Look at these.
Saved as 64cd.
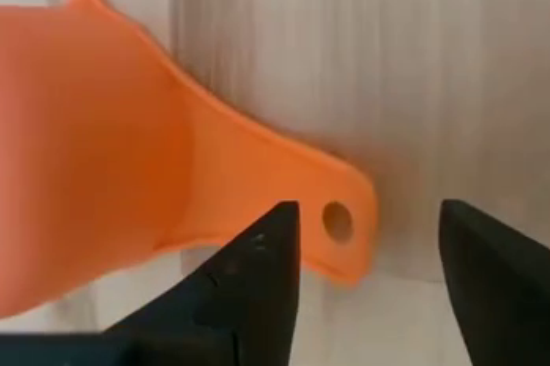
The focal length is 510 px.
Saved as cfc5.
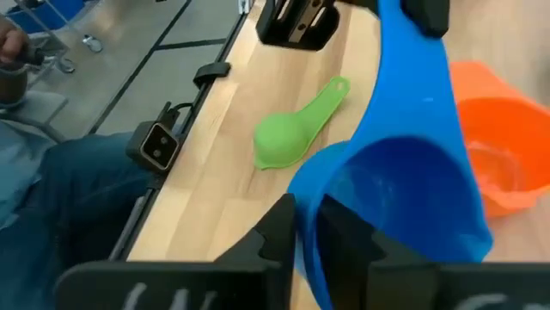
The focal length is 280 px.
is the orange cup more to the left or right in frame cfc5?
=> right
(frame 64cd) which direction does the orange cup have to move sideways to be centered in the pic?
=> right
